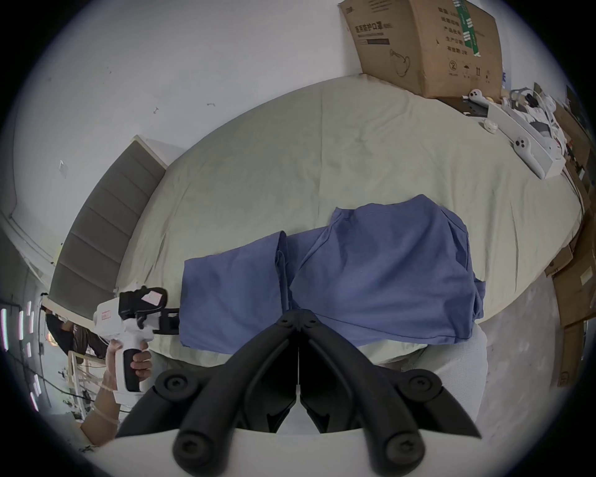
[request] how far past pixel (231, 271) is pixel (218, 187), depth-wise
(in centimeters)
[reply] That's about 20.7 centimeters.
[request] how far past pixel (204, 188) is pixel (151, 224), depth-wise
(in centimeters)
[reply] That's about 8.1 centimeters.
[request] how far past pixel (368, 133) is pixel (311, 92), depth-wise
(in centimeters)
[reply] That's about 31.0 centimeters.
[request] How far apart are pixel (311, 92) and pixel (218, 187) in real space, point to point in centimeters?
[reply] My estimate is 65.6 centimeters.
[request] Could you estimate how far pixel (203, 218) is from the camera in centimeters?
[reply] Approximately 39.9 centimeters.
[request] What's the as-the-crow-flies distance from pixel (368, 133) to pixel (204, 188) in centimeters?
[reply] Roughly 48.0 centimeters.
